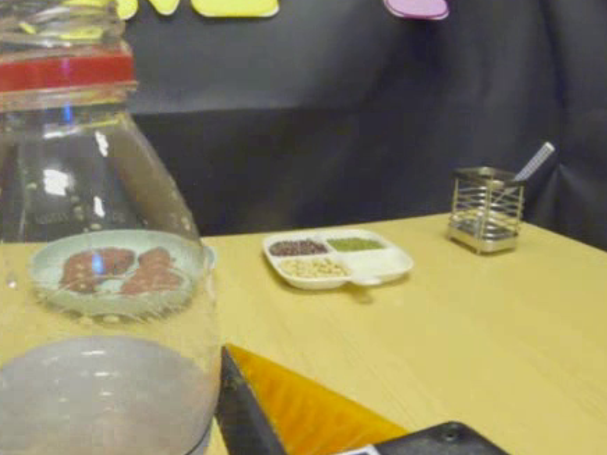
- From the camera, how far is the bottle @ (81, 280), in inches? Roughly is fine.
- Approximately 3 in.
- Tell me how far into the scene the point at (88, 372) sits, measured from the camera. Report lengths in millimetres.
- Approximately 85 mm.
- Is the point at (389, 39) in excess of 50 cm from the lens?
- Yes.
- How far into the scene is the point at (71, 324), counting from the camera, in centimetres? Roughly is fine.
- Approximately 8 cm.
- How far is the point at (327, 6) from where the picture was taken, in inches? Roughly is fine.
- Approximately 27 in.
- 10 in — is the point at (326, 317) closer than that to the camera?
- No.
